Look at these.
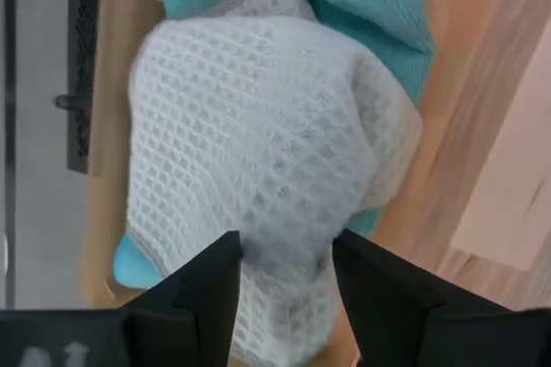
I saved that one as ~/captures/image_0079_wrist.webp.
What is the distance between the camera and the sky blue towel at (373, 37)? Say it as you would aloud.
sixteen centimetres

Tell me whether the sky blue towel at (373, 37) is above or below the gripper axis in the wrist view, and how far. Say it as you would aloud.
up: seven centimetres

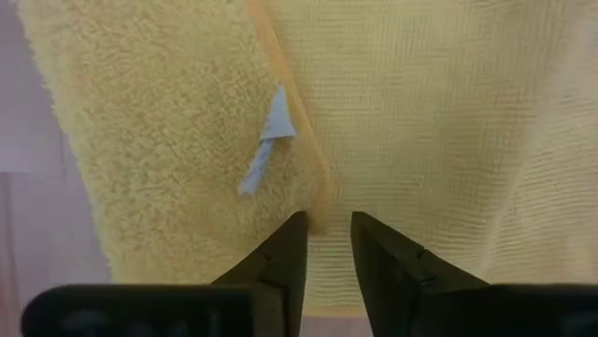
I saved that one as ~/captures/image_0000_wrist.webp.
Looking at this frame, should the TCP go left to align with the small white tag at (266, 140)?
yes

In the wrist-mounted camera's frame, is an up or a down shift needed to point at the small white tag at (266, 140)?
up

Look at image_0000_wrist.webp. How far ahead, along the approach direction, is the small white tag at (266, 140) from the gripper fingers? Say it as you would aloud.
one centimetre

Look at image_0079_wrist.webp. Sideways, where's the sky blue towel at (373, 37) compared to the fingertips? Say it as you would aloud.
right: five centimetres

